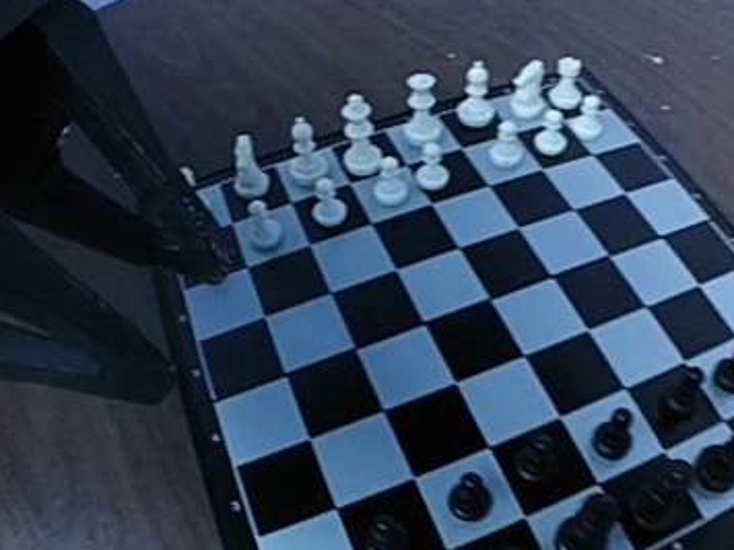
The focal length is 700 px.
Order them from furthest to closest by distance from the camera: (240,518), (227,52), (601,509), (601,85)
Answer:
1. (227,52)
2. (601,85)
3. (240,518)
4. (601,509)

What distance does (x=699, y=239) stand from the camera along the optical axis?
317 mm

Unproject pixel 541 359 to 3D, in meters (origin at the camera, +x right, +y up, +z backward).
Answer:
(0.072, -0.035, -0.282)

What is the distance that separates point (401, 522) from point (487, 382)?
69mm

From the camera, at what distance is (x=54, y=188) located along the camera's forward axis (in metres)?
0.178

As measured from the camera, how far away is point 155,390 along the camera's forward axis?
14.7 cm

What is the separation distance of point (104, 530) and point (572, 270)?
236 mm

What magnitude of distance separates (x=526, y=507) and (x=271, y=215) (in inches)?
7.44

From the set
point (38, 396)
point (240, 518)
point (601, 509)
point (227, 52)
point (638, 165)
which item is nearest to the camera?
point (601, 509)

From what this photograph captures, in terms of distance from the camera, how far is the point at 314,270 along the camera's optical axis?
12.71 inches

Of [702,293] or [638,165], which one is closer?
[702,293]

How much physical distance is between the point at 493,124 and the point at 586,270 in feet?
0.363

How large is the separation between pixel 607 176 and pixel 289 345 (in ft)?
0.606

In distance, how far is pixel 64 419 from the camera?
11.91 inches

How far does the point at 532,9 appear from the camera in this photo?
486mm

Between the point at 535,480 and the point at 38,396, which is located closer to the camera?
the point at 535,480

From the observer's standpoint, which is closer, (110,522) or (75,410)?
(110,522)

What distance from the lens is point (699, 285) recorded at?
299mm

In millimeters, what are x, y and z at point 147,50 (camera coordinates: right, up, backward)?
(-166, 172, -495)

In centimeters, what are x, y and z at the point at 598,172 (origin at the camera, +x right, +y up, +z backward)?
(12.0, 5.5, -35.0)

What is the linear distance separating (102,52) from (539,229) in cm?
22.9

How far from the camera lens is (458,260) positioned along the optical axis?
32.0cm

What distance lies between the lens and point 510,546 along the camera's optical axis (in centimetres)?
21.8
